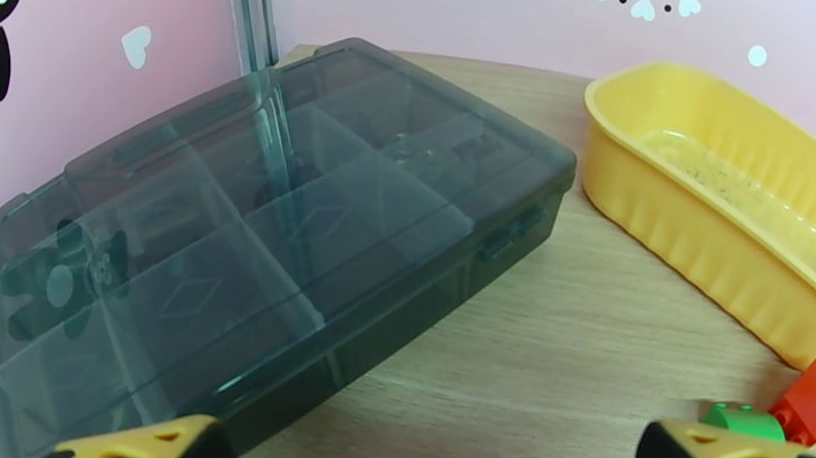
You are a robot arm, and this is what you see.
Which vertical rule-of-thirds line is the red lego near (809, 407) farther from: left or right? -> Left.
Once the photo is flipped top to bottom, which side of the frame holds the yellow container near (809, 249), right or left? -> Right.
